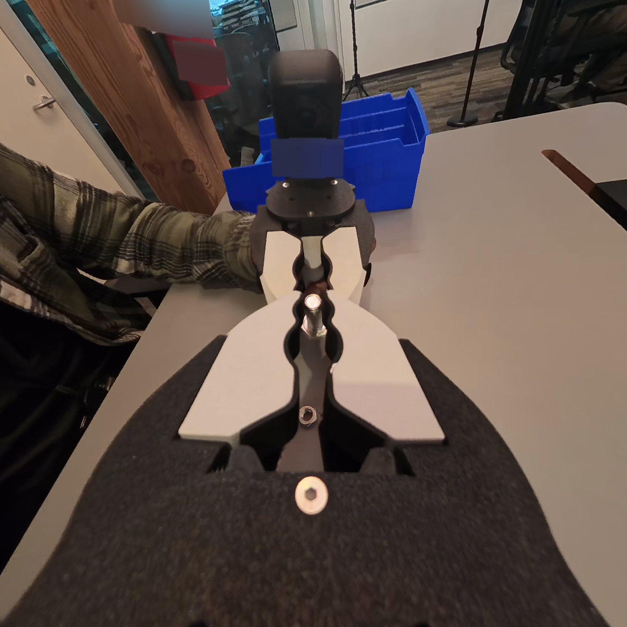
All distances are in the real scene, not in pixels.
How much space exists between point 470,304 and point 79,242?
49.1 cm

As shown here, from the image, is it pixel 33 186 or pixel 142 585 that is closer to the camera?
pixel 142 585

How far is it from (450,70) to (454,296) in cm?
472.6

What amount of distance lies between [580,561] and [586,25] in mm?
2370

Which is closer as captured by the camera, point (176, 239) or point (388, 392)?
point (388, 392)

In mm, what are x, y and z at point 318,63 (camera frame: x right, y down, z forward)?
(3, -141, 149)

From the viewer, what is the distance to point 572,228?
0.313 m

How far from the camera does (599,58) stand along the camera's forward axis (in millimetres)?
1556

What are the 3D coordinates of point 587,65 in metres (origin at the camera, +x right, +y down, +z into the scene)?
(1.667, -1.510, 1.599)

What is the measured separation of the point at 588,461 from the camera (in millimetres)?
178

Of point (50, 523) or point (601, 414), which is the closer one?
point (601, 414)

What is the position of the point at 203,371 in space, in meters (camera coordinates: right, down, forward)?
(-0.033, 0.018, 0.080)

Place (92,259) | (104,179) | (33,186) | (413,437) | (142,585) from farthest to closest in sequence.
(104,179)
(92,259)
(33,186)
(413,437)
(142,585)

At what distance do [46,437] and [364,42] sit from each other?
518.1cm

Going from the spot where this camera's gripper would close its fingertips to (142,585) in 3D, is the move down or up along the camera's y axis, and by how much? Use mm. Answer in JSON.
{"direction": "down", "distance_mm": 49}

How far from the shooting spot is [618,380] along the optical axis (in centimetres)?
20.5

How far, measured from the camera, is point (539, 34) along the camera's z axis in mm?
804

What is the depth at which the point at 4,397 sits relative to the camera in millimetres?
267

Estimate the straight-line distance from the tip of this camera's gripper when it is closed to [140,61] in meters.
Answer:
0.704

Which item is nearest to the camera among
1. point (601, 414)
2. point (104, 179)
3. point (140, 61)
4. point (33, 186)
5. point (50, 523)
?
point (601, 414)

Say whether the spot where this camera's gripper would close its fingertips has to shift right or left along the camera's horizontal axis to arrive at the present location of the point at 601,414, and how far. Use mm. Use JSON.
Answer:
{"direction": "right", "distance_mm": 212}

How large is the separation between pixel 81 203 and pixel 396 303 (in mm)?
423

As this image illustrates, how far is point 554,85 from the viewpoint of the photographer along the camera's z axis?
6.333 ft

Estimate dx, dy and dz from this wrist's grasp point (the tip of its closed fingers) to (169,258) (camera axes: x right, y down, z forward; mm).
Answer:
(-200, -68, 221)

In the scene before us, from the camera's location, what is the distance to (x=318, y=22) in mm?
3368

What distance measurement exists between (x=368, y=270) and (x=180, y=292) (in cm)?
27.2

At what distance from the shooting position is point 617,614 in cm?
13.8
